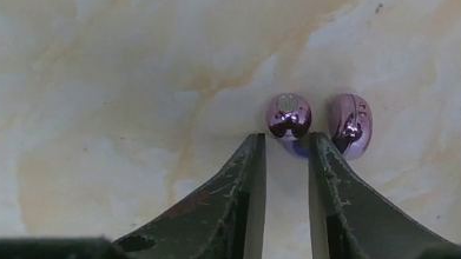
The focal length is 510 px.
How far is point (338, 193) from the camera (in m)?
0.097
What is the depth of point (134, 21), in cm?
12.4
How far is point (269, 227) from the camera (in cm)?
17.1
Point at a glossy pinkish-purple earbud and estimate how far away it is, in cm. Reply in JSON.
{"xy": [349, 120], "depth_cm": 14.6}
